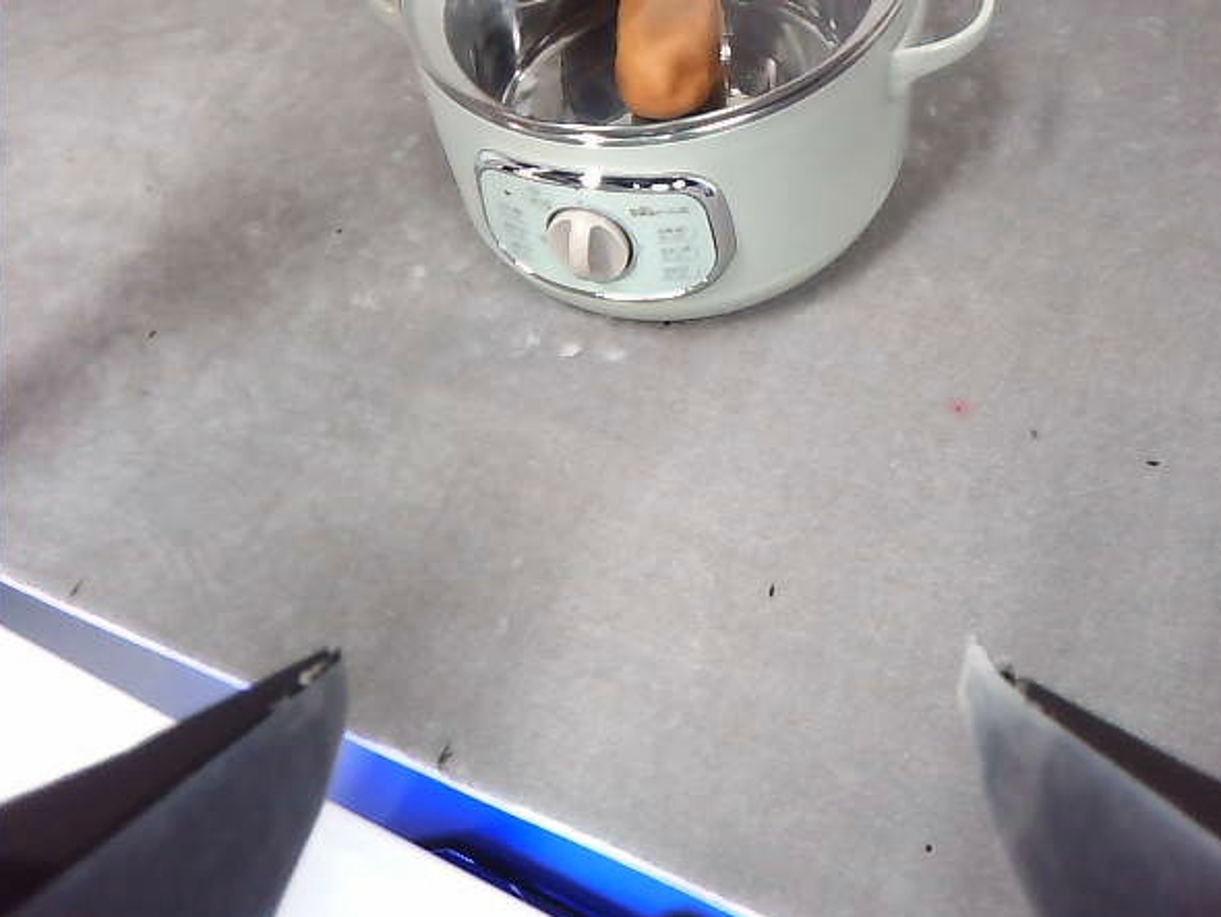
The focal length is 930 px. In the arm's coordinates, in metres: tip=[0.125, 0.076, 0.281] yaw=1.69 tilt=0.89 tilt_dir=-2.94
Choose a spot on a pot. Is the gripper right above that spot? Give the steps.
Pot: pixel (822, 187)
Going straight down, the gripper lands at: (736, 899)
Gap right in the picture ≈ 0.051 m
Gap up in the picture ≈ 0.291 m
Picture right, in the arm's axes = (cos(yaw), sin(yaw)) = (cos(1.69), sin(1.69)) = (-0.119, 0.993)
Picture up, in the arm's axes = (-sin(yaw), cos(yaw)) = (-0.993, -0.119)
Move = gap right × picture right + gap up × picture up = 0.051 × (-0.119, 0.993) + 0.291 × (-0.993, -0.119) = (-0.295, 0.016) m
New position = tip + move = (0.125, 0.076) + (-0.295, 0.016) = (-0.170, 0.092) m
Distance to move = √((-0.295)² + 0.016²) = 0.295 m
Lined up (within 0.02 m)? 0.295 ≥ 0.02, so no
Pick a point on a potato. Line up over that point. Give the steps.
Potato: pixel (667, 52)
Going straight down, the gripper lands at: (736, 899)
Gap right in the picture ≈ -0.019 m
Gap up in the picture ≈ 0.368 m
Picture right, in the arm's axes = (cos(yaw), sin(yaw)) = (cos(1.69), sin(1.69)) = (-0.119, 0.993)
Picture up, in the arm's axes = (-sin(yaw), cos(yaw)) = (-0.993, -0.119)
Move = gap right × picture right + gap up × picture up = -0.019 × (-0.119, 0.993) + 0.368 × (-0.993, -0.119) = (-0.363, -0.063) m
New position = tip + move = (0.125, 0.076) + (-0.363, -0.063) = (-0.238, 0.013) m
Distance to move = √((-0.363)² + (-0.063)²) = 0.368 m
Lined up already (within 0.02 m)? 0.368 ≥ 0.02, so no
